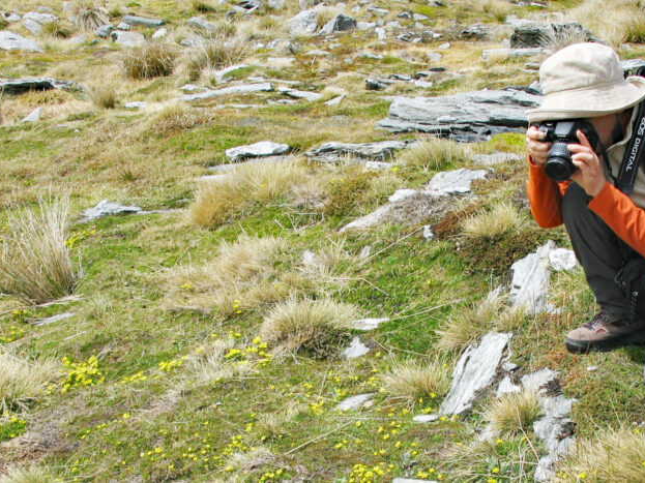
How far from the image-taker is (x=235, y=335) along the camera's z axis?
4636 millimetres

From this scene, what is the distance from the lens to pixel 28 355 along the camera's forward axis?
4.81 metres

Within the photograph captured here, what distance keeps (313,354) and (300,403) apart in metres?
0.62

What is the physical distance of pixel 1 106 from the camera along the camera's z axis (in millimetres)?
15013

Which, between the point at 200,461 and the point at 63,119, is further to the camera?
the point at 63,119

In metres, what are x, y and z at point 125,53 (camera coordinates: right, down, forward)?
(-5.45, -5.23, 17.53)

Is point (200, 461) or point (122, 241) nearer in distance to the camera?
point (200, 461)

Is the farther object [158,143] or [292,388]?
[158,143]

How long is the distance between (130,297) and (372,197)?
2507 millimetres

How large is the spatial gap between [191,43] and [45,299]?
16011mm

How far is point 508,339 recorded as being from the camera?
3.61 m

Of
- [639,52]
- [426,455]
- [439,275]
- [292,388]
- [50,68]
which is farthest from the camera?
[50,68]

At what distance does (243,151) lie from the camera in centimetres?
919

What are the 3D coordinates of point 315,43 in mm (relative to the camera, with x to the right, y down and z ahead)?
(-221, -6300, 19776)

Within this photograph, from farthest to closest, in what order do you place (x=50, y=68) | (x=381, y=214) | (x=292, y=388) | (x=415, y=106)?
1. (x=50, y=68)
2. (x=415, y=106)
3. (x=381, y=214)
4. (x=292, y=388)

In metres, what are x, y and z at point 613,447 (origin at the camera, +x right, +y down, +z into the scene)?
(1.18, 0.84, 2.45)

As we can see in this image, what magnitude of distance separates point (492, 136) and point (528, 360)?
5.46 m

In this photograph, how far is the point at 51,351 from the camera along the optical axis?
16.0 feet

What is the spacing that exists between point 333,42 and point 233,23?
6.71m

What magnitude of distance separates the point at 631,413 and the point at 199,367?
273cm

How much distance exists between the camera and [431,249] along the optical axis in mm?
5068

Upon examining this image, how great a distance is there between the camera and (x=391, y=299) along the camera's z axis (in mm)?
4759

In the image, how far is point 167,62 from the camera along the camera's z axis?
17005 mm
